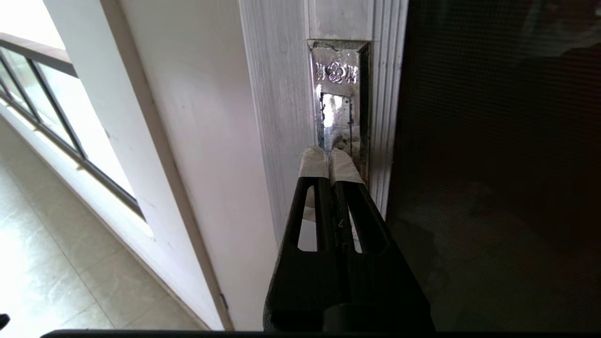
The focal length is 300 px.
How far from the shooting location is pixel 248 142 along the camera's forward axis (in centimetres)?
54.5

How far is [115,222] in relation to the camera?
1890mm

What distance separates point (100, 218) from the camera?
2297mm

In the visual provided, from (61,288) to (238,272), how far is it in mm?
1633

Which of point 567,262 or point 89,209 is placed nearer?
point 567,262

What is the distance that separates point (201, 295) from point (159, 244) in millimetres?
282

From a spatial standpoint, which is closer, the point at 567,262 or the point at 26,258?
the point at 567,262

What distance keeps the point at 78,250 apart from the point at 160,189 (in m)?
1.699

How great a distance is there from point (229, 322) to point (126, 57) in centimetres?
108.9

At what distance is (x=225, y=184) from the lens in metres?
0.682

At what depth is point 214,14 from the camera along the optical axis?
43.9cm

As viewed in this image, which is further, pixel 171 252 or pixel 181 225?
pixel 171 252

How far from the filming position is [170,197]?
89.4 centimetres

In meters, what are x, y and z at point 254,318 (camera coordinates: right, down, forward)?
(-0.166, 0.515, 1.047)

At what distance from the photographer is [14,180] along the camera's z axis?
2976 mm

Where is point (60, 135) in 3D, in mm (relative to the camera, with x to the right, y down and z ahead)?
(-1864, -259, 2323)

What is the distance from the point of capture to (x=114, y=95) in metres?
0.798
